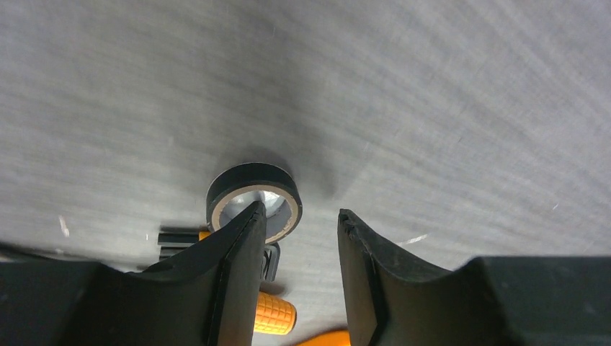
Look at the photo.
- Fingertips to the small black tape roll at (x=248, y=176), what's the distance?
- 34 mm.
